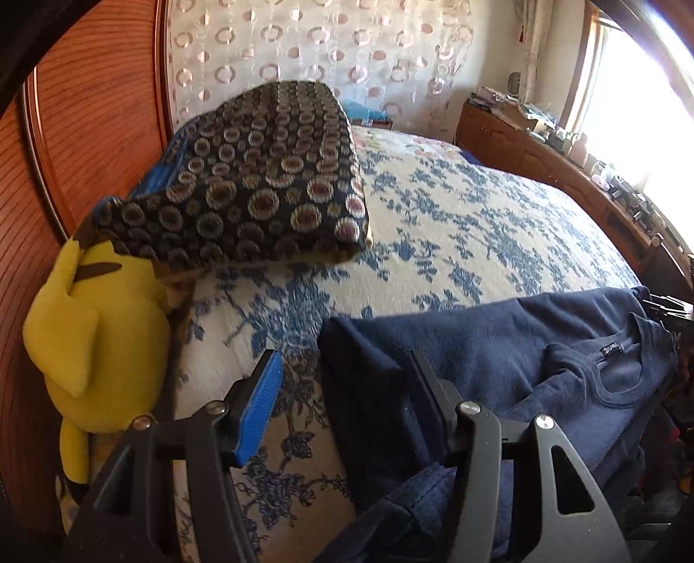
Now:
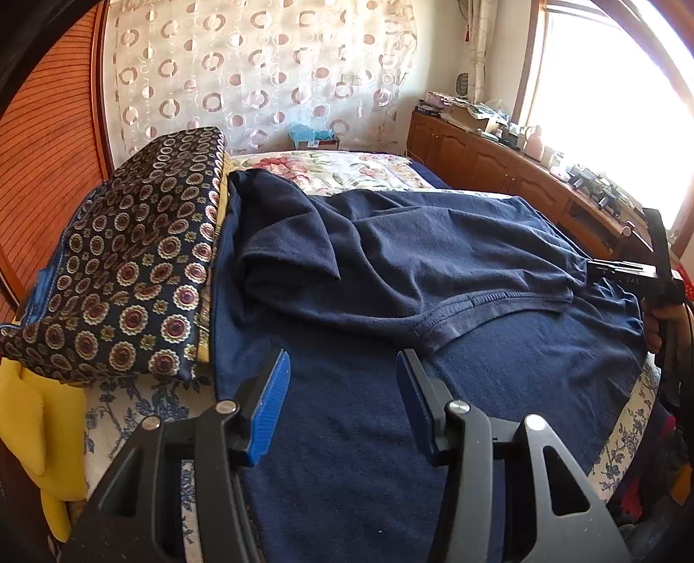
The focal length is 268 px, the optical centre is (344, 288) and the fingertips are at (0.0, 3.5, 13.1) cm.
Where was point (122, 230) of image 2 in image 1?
[256, 145]
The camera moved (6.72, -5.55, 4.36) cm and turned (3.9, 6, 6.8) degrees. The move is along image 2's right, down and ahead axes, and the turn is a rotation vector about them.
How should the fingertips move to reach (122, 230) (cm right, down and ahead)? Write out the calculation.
In image 1: (256, 145)
Lens distortion: too large to triangulate
Depth: about 15.5 cm
Right of the camera: about -17.8 cm
Down from the camera: about -4.6 cm
From the fingertips = (right, down, depth) - fingertips = (-17.8, -4.6, 15.5) - (0.0, 3.5, 13.1) = (-17.8, -8.1, 2.4) cm
If I closed now, would that point be between the fingertips? no
